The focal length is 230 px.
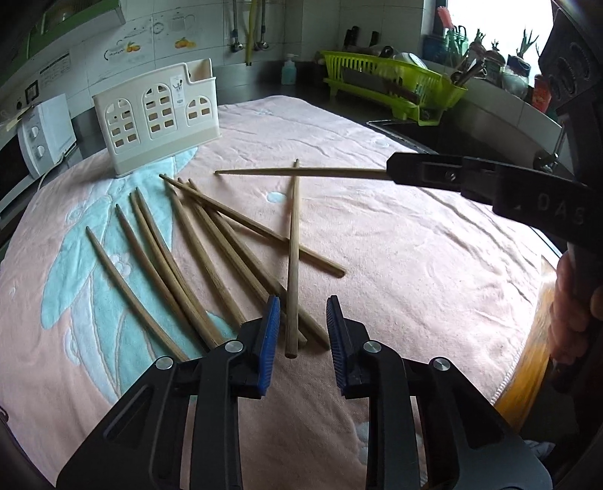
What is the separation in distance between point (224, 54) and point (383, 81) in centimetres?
79.0

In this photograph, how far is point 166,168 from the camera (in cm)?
27.6

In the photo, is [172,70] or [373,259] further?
[172,70]

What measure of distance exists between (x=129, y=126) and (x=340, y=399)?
1.300 ft

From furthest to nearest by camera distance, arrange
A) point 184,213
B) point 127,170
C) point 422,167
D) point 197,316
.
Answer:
point 127,170, point 184,213, point 197,316, point 422,167

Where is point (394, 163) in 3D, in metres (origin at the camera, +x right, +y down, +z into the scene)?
(0.051, -0.045, 0.118)

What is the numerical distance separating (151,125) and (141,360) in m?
0.313

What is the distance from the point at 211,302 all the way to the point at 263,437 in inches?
3.77

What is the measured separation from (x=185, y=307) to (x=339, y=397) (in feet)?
0.368

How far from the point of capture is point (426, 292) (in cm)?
16.1

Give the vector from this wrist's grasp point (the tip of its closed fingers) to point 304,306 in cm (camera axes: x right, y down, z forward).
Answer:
(0.1, 0.7, 2.1)

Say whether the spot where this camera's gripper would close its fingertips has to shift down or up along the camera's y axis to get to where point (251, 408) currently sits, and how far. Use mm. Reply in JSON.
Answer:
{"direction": "down", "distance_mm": 57}

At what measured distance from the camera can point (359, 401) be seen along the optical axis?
0.108 m

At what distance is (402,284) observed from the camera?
0.544 ft

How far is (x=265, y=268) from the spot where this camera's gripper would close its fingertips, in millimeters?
48

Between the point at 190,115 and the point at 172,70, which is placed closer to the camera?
the point at 172,70

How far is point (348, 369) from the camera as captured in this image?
69mm

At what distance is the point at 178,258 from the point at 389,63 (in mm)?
702

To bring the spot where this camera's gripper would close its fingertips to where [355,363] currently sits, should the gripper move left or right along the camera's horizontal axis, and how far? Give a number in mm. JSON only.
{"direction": "right", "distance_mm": 18}

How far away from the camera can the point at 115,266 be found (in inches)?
6.36

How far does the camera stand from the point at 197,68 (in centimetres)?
27.9

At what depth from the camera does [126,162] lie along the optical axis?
26.4 cm

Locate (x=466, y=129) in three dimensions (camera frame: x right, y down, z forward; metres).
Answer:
(0.585, -0.409, 0.609)

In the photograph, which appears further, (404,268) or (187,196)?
(187,196)

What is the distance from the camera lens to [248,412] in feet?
0.333

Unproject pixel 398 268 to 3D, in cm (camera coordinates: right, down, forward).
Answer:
(7.6, 2.0, 17.6)

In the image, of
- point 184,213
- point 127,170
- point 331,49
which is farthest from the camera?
point 331,49
